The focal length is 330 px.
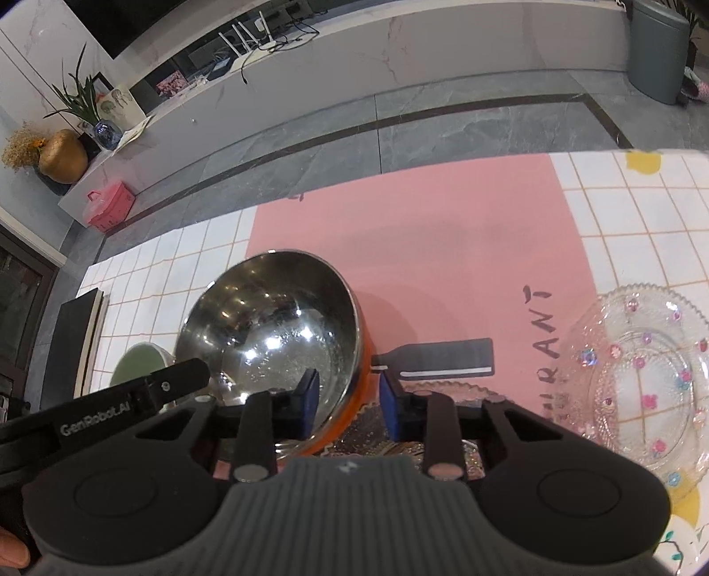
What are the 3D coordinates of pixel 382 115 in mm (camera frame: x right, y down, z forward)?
(111, -624, 1010)

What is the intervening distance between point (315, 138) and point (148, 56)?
0.988 m

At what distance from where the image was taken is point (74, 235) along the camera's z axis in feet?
5.644

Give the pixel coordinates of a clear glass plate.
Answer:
[638, 377]

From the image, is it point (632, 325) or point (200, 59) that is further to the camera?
point (200, 59)

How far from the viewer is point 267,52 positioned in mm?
945

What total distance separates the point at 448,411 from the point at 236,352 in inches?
5.64

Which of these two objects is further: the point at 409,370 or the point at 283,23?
the point at 283,23

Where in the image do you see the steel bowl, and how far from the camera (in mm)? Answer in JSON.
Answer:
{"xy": [270, 328], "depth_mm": 192}

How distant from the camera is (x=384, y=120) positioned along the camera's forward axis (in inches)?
39.01

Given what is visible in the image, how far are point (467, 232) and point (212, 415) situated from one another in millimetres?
214

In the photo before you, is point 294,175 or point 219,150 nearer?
point 294,175

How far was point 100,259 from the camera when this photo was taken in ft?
4.509

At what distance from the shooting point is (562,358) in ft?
0.569

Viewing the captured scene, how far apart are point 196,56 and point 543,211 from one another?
155.5 centimetres

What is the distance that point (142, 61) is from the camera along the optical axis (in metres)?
1.031

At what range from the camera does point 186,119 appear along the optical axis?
113.7 cm

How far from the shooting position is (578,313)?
0.591ft

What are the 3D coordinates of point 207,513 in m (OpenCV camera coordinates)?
(-0.023, 0.036, 0.043)
